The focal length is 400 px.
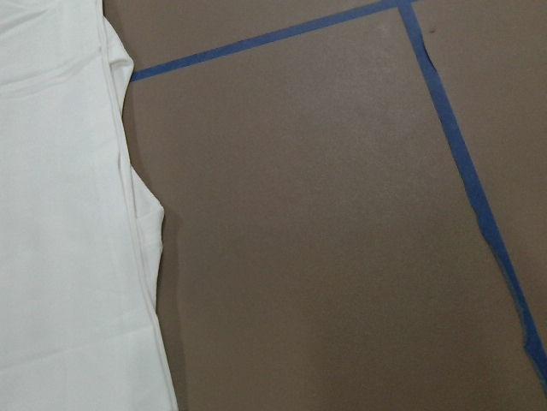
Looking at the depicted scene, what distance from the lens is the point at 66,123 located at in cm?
32.3

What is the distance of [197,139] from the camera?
29.7cm

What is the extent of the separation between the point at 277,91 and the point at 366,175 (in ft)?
0.314

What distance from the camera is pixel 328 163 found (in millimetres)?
268

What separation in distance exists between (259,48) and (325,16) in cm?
5.8

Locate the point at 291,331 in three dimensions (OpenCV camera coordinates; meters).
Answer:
(0.010, 0.075, 0.234)

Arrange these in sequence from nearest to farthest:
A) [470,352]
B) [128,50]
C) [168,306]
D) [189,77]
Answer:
[470,352]
[168,306]
[189,77]
[128,50]

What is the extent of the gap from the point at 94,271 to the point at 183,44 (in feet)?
0.648

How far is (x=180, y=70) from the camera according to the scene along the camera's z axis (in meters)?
0.325

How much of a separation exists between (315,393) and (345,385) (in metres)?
0.017

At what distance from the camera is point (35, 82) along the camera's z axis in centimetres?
35.5

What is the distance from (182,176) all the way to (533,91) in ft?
0.800

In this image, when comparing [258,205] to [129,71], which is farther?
[129,71]

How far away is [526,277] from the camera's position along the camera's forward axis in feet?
0.718

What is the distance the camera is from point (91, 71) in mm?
342

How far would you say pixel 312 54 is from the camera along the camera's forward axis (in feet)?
0.996

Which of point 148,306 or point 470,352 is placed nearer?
point 470,352

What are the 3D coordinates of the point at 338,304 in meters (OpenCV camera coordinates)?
(0.038, 0.059, 0.234)

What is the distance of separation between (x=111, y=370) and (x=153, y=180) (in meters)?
0.130

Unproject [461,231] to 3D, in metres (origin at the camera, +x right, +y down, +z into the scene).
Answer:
(0.111, 0.016, 0.235)

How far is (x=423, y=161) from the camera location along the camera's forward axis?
10.03 inches

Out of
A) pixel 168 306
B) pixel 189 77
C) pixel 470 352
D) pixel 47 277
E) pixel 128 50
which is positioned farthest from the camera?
pixel 128 50

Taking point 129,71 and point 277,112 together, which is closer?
point 277,112
